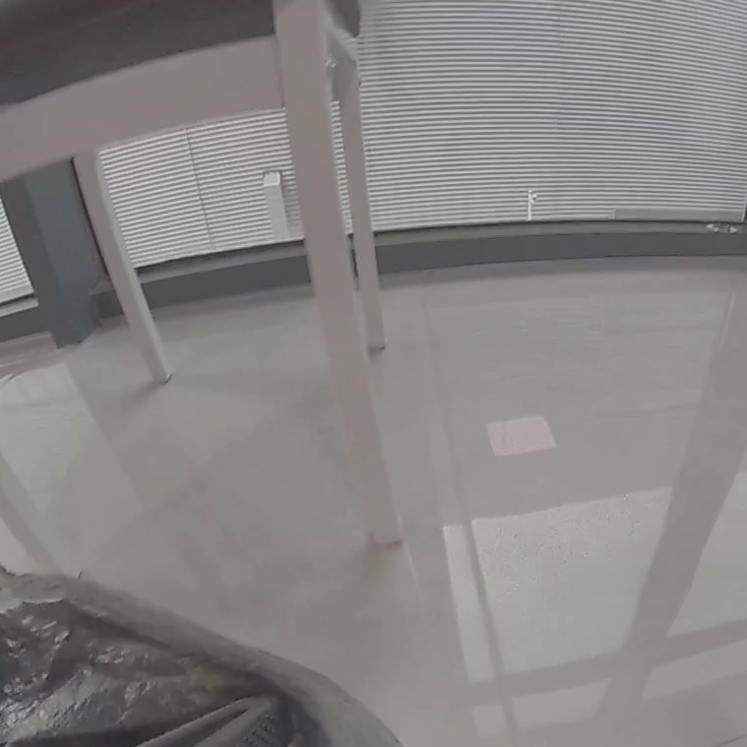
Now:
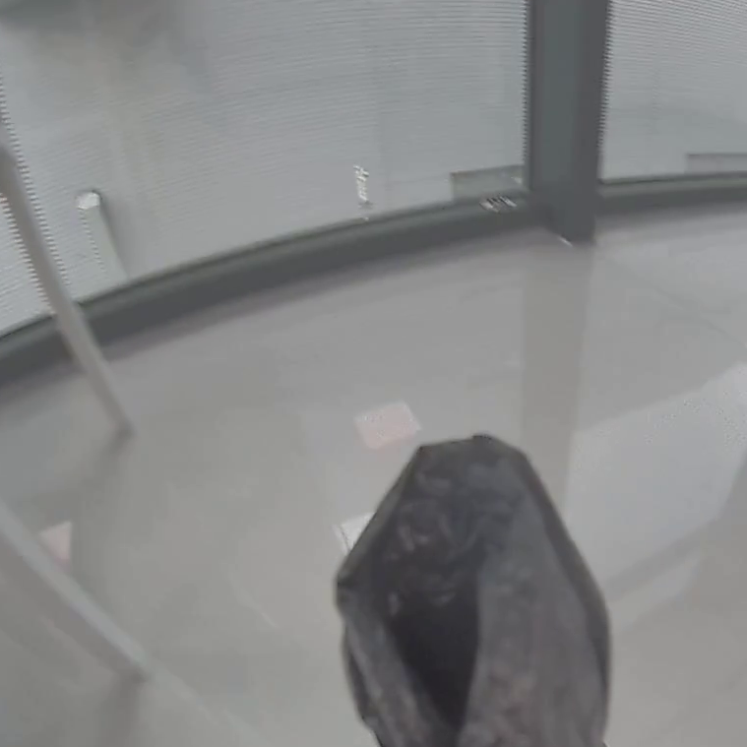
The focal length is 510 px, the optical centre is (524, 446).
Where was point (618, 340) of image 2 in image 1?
out of view
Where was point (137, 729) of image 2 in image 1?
[389, 591]
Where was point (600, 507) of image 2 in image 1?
out of view
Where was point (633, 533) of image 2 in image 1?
out of view
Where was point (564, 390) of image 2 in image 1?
out of view
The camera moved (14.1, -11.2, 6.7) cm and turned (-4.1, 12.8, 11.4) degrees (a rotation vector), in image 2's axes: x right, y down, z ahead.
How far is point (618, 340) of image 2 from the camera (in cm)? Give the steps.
Match in image 1: out of view, so can't triangulate
Estimated depth ~ 75.6 cm
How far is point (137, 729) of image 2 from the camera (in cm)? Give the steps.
Match in image 1: (389, 591)
Lens distortion: too large to triangulate
Estimated depth ~ 32.8 cm
